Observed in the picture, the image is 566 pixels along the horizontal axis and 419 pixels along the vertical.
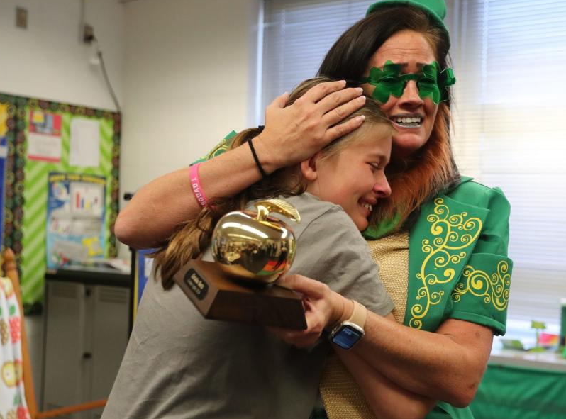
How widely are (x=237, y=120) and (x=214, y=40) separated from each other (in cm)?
58

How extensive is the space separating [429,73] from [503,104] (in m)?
2.63

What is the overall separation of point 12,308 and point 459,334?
8.33ft

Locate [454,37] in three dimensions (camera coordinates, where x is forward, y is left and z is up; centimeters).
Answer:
(385, -97, 97)

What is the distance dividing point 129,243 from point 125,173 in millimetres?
3806

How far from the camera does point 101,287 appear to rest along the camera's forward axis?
4104 mm

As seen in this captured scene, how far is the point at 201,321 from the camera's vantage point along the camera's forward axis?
90 centimetres

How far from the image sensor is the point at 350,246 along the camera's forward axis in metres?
0.95

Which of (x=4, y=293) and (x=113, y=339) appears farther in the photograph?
(x=113, y=339)

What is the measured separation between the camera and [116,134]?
16.1ft

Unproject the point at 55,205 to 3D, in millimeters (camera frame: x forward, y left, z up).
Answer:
(4463, 1467, 27)

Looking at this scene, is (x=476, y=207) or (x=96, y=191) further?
(x=96, y=191)

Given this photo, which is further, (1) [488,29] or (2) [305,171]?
(1) [488,29]

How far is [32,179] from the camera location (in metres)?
4.32

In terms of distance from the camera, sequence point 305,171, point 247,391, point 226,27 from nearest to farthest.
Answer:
point 247,391
point 305,171
point 226,27

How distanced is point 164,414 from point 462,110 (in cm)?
321

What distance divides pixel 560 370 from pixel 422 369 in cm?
223

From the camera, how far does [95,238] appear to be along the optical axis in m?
4.70

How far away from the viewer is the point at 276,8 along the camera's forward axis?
14.7 feet

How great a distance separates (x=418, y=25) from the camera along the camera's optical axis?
127cm

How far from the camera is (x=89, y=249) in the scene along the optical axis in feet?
15.2

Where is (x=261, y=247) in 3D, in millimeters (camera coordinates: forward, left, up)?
(810, 25, -44)

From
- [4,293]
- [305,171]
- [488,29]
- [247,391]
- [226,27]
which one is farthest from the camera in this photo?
[226,27]
